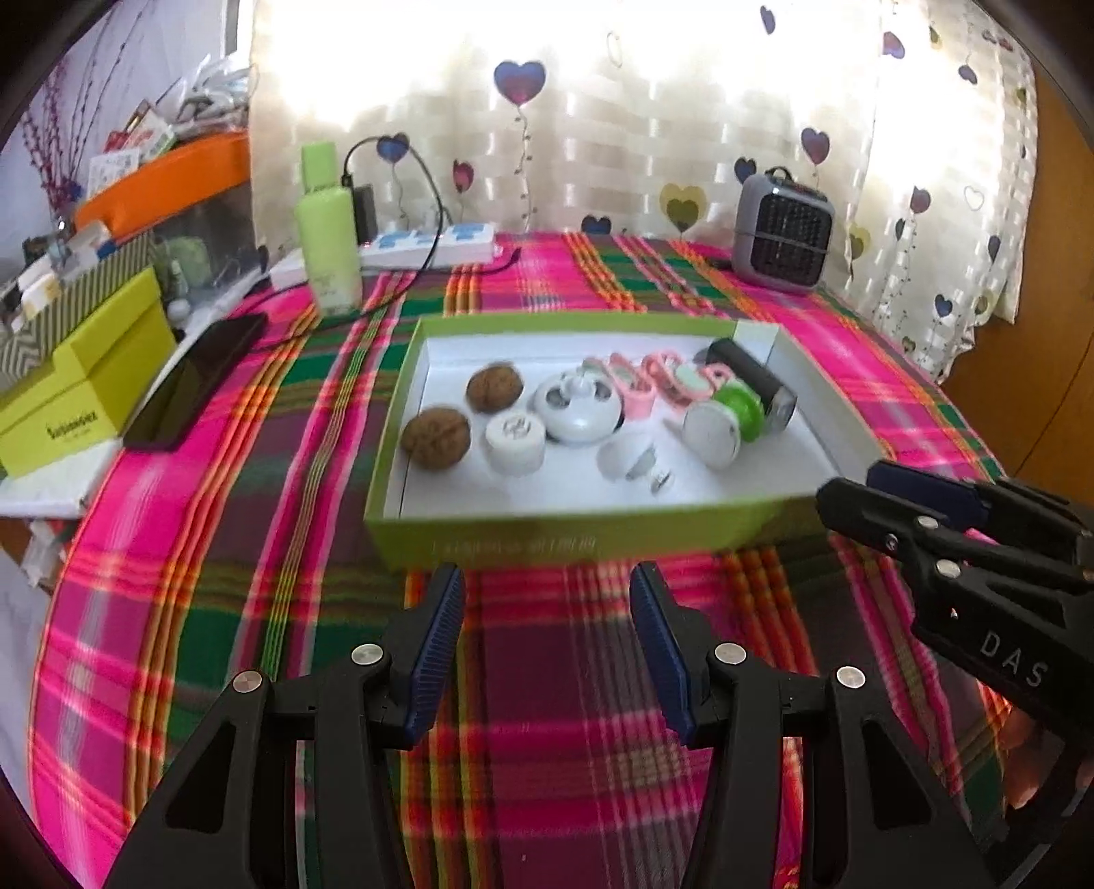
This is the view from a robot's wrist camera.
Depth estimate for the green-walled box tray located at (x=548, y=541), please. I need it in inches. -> 5.8 inches.
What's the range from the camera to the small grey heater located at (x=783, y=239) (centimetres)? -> 35.0 centimetres.
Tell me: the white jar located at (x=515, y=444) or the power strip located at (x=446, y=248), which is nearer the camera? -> The white jar.
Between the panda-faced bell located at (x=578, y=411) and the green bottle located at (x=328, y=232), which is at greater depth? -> The green bottle.
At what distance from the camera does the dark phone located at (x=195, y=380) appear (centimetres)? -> 23.2 centimetres.
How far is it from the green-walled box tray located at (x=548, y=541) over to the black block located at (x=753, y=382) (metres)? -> 0.154 metres.
